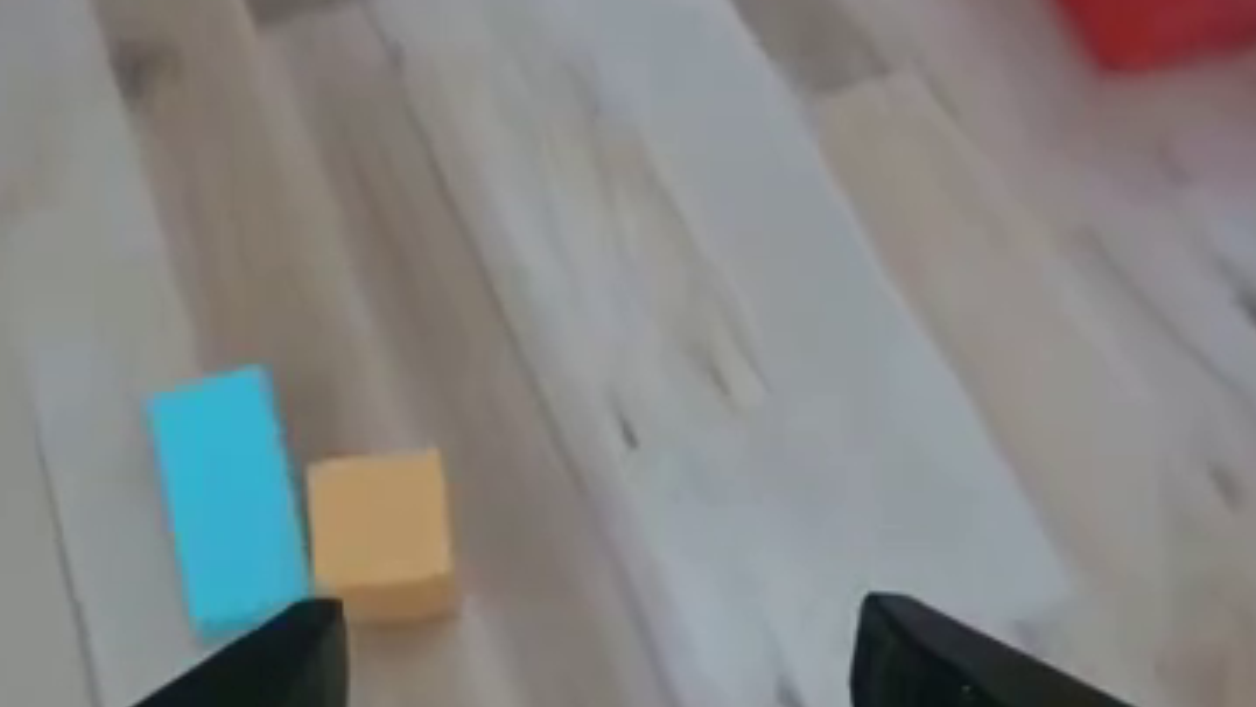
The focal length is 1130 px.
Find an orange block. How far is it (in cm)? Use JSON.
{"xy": [379, 495], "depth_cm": 24.1}
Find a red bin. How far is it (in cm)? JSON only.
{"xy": [1163, 5], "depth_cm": 28.0}
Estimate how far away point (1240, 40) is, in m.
0.311
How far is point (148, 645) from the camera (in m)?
0.262
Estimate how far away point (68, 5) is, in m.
0.337
